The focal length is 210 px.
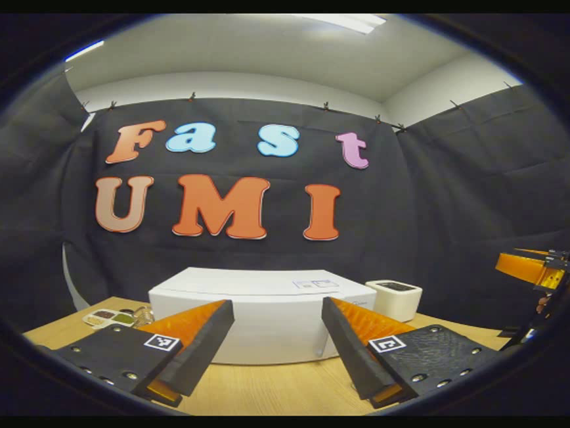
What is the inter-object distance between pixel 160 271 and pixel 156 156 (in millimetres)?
495

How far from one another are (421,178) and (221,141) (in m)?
0.948

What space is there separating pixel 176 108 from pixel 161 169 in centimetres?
32.1

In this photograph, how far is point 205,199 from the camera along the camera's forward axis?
69.5 centimetres

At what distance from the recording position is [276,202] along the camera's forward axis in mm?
773

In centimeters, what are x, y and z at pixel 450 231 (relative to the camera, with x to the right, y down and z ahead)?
(76.0, 8.1, 73.5)

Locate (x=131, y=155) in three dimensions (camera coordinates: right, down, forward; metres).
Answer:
(-0.608, -0.272, 0.642)

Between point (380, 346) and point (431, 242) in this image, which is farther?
point (431, 242)

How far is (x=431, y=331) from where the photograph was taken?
65mm

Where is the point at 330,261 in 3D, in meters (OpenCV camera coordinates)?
(0.177, 0.205, 0.775)

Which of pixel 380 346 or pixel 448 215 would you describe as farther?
pixel 448 215

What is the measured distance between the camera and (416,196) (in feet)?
2.944

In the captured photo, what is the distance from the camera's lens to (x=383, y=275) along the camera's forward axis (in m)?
0.792

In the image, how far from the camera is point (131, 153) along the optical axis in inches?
25.26

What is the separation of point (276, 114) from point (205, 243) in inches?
25.86

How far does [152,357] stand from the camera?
4.9cm

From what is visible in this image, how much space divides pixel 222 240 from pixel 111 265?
484mm

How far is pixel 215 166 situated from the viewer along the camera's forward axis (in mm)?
724

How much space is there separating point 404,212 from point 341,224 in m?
0.340

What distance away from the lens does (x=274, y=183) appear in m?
0.772
